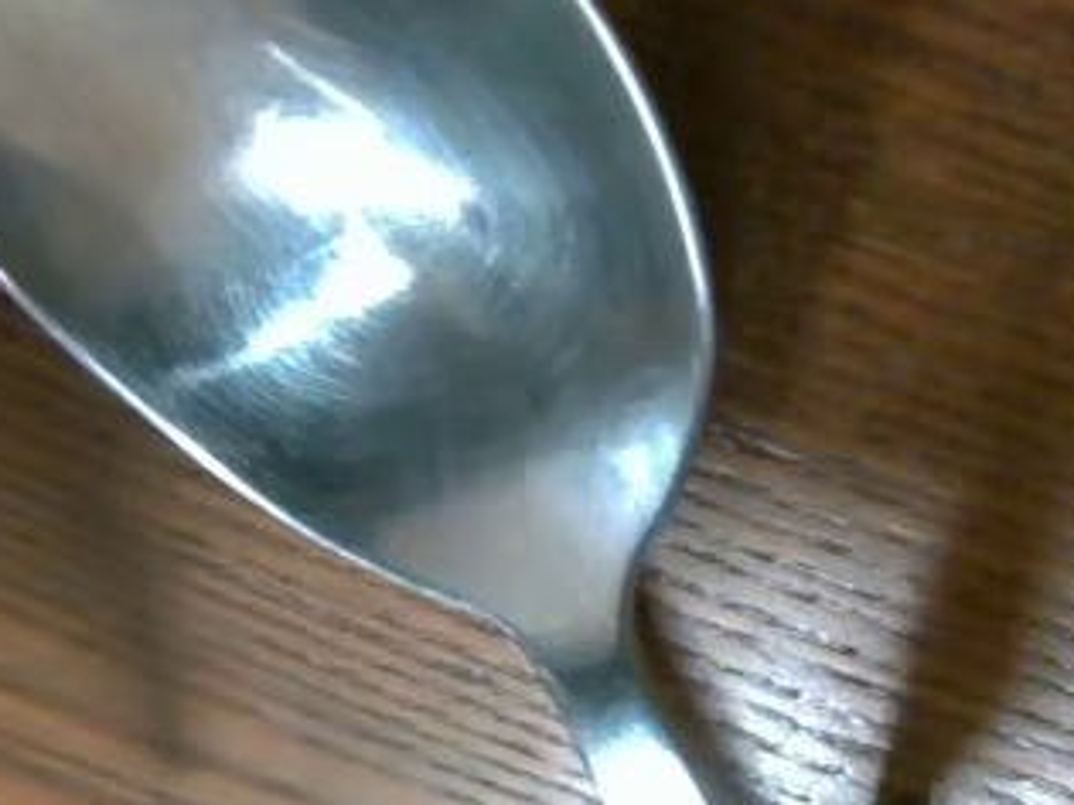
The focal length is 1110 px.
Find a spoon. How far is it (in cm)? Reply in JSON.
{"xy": [240, 76], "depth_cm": 6.9}
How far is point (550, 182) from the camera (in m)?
0.069
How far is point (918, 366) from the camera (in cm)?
7.7
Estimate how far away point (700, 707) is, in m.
0.091
